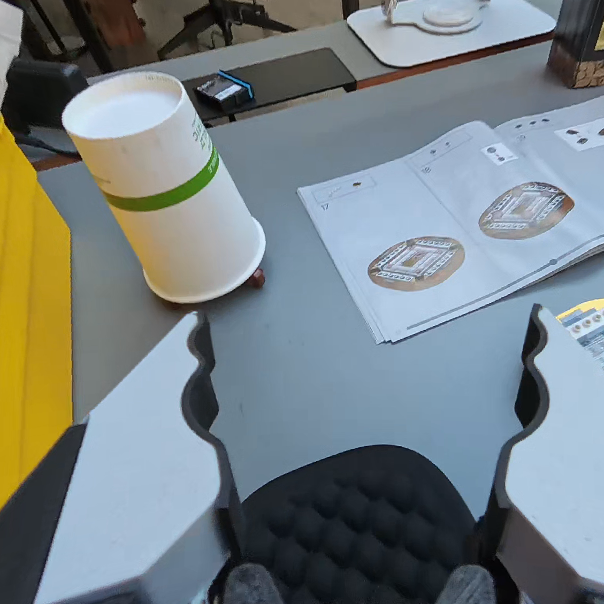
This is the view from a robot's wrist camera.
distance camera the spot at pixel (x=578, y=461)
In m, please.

0.067 m

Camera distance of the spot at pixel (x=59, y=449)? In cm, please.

8.7 cm

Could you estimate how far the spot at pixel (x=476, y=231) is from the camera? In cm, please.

31.7 cm

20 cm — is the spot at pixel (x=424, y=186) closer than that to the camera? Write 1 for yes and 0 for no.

0

